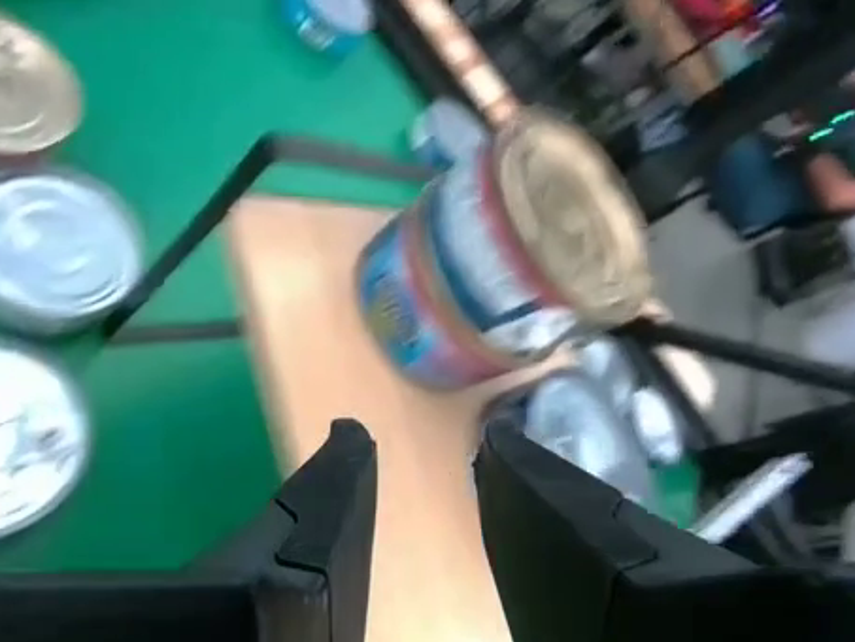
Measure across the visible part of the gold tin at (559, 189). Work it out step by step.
True size ≈ 8.4 cm
Opposite edges: (521, 112), (624, 320)
Size in the image = √((624 - 521)² + (320 - 112)²) = 232 px
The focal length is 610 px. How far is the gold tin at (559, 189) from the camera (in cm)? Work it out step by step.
Distance = focal length × true size / size in the image = 610 × 8.4 / 232 = 22.1 cm
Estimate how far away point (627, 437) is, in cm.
29.6
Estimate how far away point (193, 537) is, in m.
0.327
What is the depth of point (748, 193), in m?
2.106
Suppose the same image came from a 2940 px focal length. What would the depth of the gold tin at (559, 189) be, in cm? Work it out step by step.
Distance = focal length × true size / size in the image = 2940 × 8.4 / 232 = 106.4 cm
